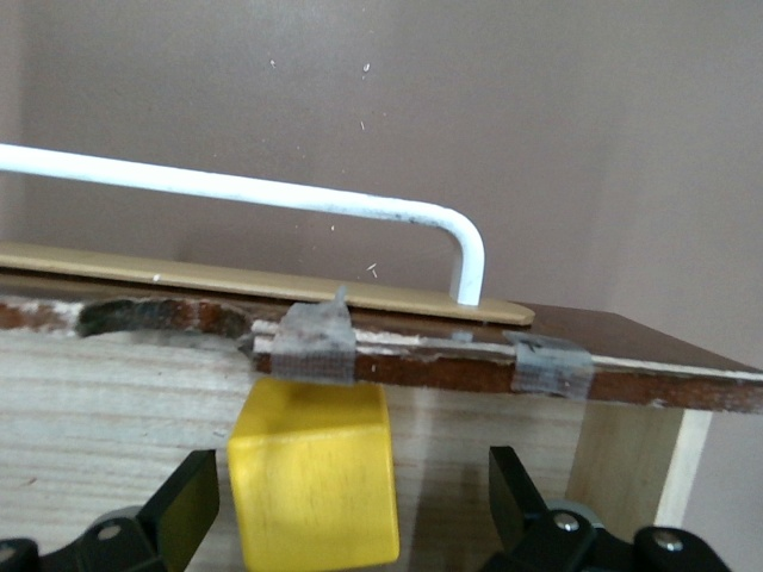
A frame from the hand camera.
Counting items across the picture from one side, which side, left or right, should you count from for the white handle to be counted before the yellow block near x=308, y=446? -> Left.
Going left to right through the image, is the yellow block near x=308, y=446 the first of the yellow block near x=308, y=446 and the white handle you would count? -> No.
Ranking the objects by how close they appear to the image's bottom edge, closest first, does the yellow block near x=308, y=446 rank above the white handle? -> Yes.
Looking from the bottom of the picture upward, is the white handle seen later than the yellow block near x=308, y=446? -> Yes.
